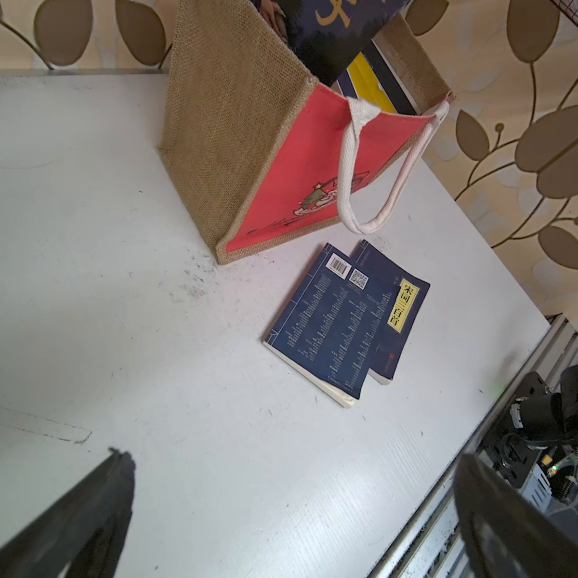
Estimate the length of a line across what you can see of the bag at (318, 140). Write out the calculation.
Actual span ≈ 31.8 cm
Opposite edges: (164, 124), (421, 152)
Span in the image = √((421 − 164)² + (152 − 124)²) = 259 px
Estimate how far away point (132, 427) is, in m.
0.308
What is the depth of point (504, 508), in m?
0.073
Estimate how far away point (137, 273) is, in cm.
37.5
